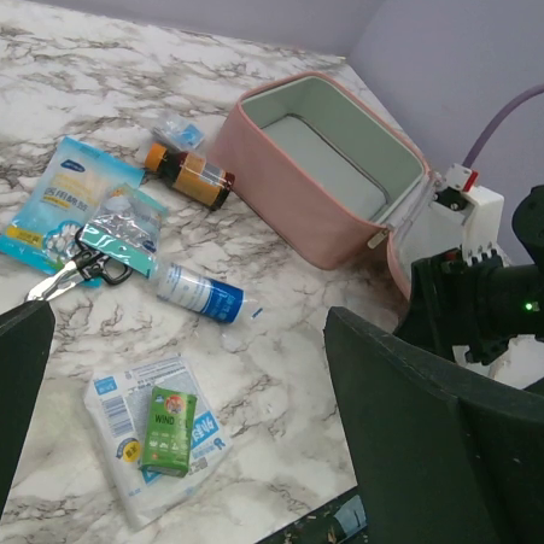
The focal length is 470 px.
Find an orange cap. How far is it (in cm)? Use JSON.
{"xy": [158, 151], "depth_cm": 51.8}
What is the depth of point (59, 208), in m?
0.441
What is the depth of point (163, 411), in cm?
34.9
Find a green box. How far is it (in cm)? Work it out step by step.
Location: (171, 408)
Endpoints: (164, 473), (175, 391)
Apparent size = √((175 - 164)² + (473 - 391)²) = 83 px
Physical size ≈ 5.9 cm
Distance from the camera = focal length · physical size / apparent size = 470 · 5.9 / 83 = 33.4 cm
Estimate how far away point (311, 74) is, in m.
0.684
